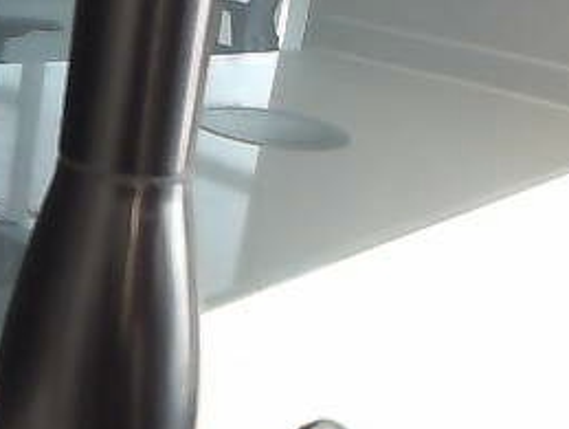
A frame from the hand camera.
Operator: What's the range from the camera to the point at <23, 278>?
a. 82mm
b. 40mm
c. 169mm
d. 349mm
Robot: c. 169mm
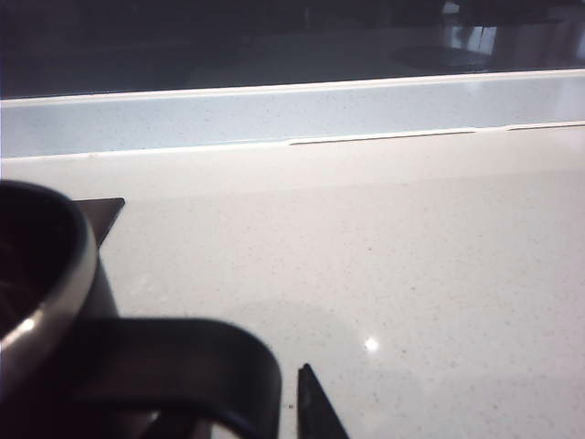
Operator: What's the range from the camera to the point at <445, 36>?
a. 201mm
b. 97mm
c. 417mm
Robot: c. 417mm
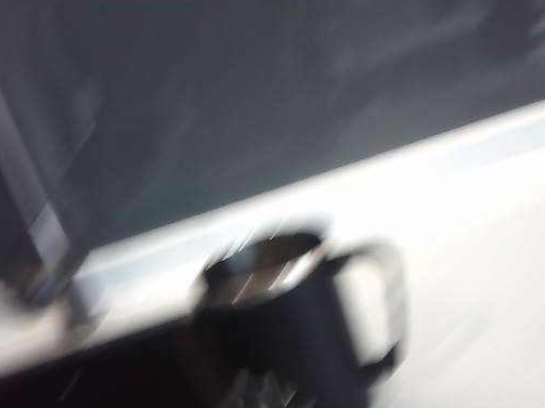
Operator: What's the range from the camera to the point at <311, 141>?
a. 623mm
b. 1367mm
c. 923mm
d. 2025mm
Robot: a. 623mm
